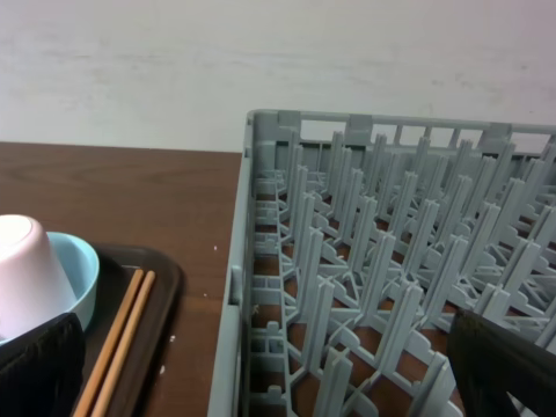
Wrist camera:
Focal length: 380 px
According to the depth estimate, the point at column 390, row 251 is 28.5 centimeters from the camera.
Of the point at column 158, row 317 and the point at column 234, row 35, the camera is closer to the point at column 158, row 317.
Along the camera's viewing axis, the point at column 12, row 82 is 54.1 centimeters out.
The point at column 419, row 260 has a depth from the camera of 35.4 centimeters.
